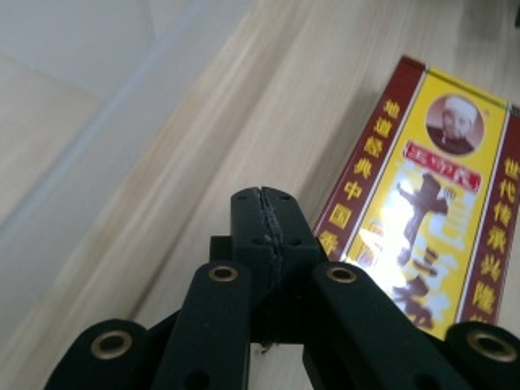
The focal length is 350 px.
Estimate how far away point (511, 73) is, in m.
0.193
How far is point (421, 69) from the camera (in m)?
0.147
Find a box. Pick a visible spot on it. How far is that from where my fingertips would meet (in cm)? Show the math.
Where the fingertips would meet: at (259, 218), depth: about 11.4 cm
Box: at (416, 221), depth: about 11.5 cm
Forward = object depth - fingertip depth = 11.5 - 11.4 = 0.1 cm
Right of the fingertips: about 5.2 cm
Down from the fingertips: about 0.1 cm
Total distance = sqrt(forward^2 + right^2 + down^2) = sqrt(0.1^2 + 5.2^2 + 0.1^2) = 5.2 cm
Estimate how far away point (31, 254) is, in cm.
10.1
